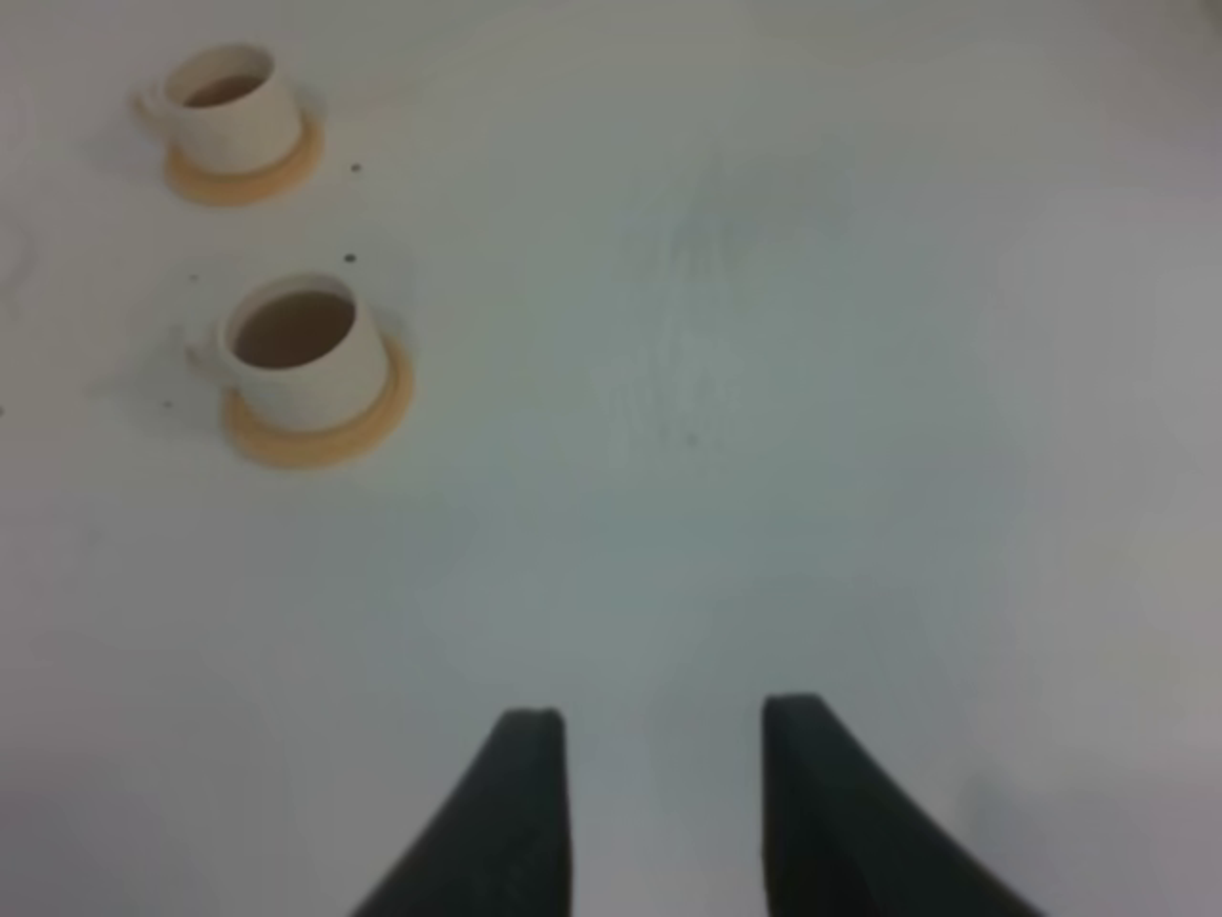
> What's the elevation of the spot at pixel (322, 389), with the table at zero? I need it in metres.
0.03 m.
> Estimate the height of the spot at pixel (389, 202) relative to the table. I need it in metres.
0.00 m.
